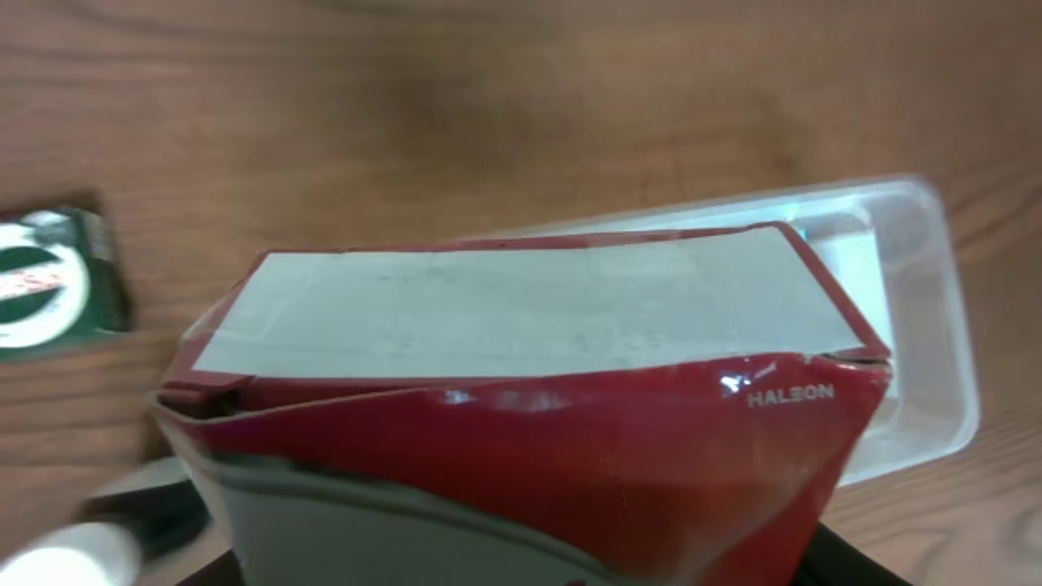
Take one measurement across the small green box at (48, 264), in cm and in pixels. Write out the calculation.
Physical size ≈ 6.4 cm
Opposite edges: (36, 210), (66, 343)
Apparent size = √((66 − 36)² + (343 − 210)²) = 136 px
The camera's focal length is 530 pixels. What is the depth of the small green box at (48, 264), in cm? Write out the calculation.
Distance = focal length × physical size ÷ apparent size = 530 × 6.4 ÷ 136 = 24.9 cm
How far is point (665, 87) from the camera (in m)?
0.330
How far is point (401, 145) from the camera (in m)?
0.298
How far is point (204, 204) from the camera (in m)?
0.278
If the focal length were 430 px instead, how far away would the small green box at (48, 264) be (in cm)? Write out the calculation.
Distance = focal length × physical size ÷ apparent size = 430 × 6.4 ÷ 136 = 20.2 cm
